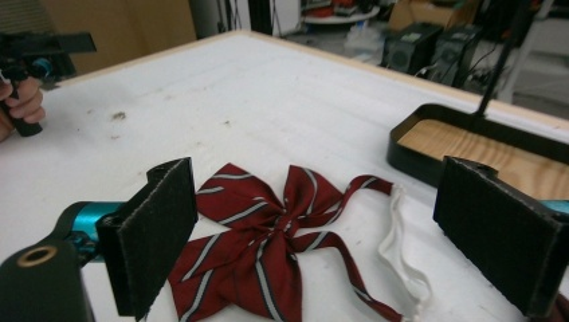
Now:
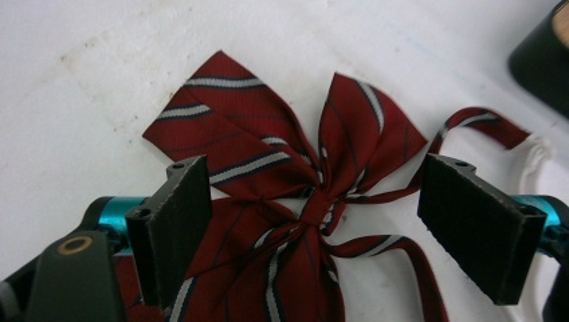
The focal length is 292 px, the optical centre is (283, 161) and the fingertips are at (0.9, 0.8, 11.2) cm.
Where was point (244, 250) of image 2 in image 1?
[244, 248]
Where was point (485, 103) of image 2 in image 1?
[370, 173]
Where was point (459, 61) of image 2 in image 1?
[360, 159]
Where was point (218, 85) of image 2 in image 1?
[228, 177]
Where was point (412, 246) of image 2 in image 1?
[336, 237]
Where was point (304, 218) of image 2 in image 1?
[276, 227]
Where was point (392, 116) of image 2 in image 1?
[322, 182]
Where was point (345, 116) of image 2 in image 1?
[296, 183]
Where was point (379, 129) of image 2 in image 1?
[314, 187]
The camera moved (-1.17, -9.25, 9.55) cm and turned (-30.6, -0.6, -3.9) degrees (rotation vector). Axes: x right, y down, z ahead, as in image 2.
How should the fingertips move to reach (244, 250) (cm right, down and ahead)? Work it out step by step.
Match in image 1: (244, 248)
Lens distortion: small
With the camera's turn undone = (244, 248) rotated by (30.6, 0.6, 3.9) degrees = (247, 85)
Shift in y = 85 − 250 = -165 px
Pixels from centre = 85 − 161 = -76 px
Depth = (focal length × move down − pixels from centre × move ahead) / shift = (292 × (-9.25) − (-76) × 9.55) / (-165) = (-2701 − (-725.8)) / (-165) = -1975.2 / (-165) = 12.0 cm
Right of the camera = (x − centre x) × depth / focal length = (244 − 283) × 12.0 / 292 = -1.6 cm
Down from the camera = (y − centre y) × depth / focal length = (250 − 161) × 12.0 / 292 = 3.7 cm
From the fingertips = (right, down, depth) − fingertips = (-1.6, 3.7, 12.0) − (0.9, 0.8, 11.2) = (-2.5, 2.9, 0.8) cm
Between the fingers? no
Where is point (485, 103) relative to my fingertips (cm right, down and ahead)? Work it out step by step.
Match in image 1: (370, 173)
Lens distortion: small
With the camera's turn undone = (370, 173) rotated by (30.6, 0.6, 3.9) degrees = (390, 11)
Shift in x = 390 − 485 = -95 px
Pixels from centre = 390 − 283 = 107 px
Depth = (focal length × move right − pixels from centre × move ahead) / shift = (292 × (-1.17) − 107 × 9.55) / (-95) = (-341.64 − 1021.85) / (-95) = -1363.49 / (-95) = 14.4 cm
Right of the camera = (x − centre x) × depth / focal length = (485 − 283) × 14.4 / 292 = 10.0 cm
Down from the camera = (y − centre y) × depth / focal length = (103 − 161) × 14.4 / 292 = -2.9 cm
From the fingertips = (right, down, depth) − fingertips = (10.0, -2.9, 14.4) − (0.9, 0.8, 11.2) = (9.1, -3.7, 3.2) cm
Between the fingers? no
